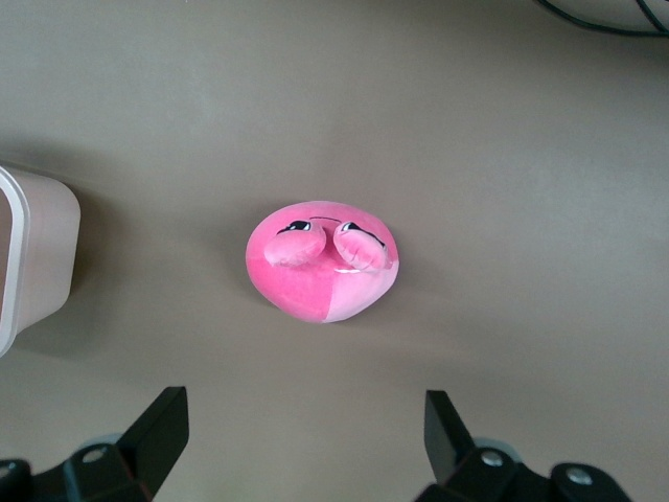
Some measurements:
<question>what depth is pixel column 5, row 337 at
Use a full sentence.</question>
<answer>The camera is separated from pixel column 5, row 337 by 44cm.</answer>
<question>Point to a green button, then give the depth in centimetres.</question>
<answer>I can't spot any green button.</answer>
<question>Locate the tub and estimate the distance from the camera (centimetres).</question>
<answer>column 37, row 252, 46cm</answer>
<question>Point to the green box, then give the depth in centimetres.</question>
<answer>I can't tell, because I don't see any green box.</answer>
